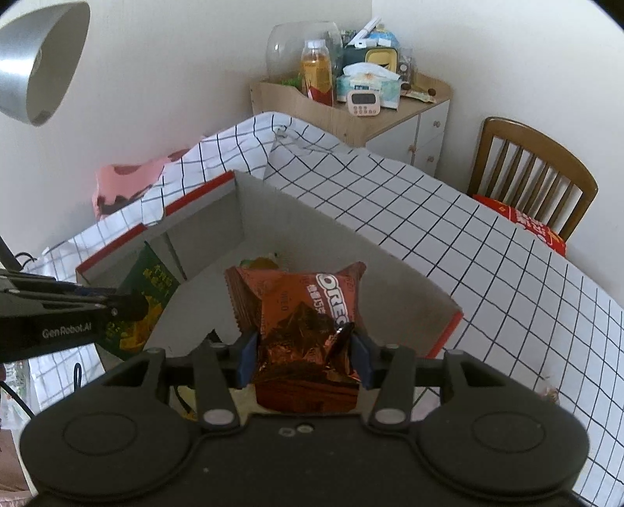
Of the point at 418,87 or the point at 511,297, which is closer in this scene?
the point at 511,297

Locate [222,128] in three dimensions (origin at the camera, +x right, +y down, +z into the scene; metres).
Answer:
(-0.212, -0.345, 0.655)

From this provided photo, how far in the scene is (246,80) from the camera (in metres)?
0.619

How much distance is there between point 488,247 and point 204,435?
0.427 metres

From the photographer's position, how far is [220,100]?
606mm

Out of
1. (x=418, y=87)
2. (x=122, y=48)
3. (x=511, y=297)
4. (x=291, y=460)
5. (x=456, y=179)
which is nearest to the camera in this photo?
(x=291, y=460)

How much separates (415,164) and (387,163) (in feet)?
1.313

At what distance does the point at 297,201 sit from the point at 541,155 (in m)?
0.912

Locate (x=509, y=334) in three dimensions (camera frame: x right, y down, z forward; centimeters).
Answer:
(24.0, 8.1, 27.5)

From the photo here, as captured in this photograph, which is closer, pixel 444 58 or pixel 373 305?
pixel 373 305

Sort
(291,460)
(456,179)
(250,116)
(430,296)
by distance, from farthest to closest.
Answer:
1. (456,179)
2. (250,116)
3. (430,296)
4. (291,460)

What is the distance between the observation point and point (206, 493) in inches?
1.37

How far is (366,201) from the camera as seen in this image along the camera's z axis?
43.4 cm

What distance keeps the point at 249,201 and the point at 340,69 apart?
580 mm

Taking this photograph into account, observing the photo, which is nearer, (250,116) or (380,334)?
(380,334)

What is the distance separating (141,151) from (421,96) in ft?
2.540

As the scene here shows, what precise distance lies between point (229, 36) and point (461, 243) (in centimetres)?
66.3

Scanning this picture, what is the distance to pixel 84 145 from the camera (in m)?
0.421

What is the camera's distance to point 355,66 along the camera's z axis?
615mm

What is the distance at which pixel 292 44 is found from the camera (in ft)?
1.740

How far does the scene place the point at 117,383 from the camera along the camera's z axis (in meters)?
0.066

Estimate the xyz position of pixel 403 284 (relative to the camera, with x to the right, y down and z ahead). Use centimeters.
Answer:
(7.7, 1.5, 22.0)

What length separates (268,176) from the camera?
0.480 meters
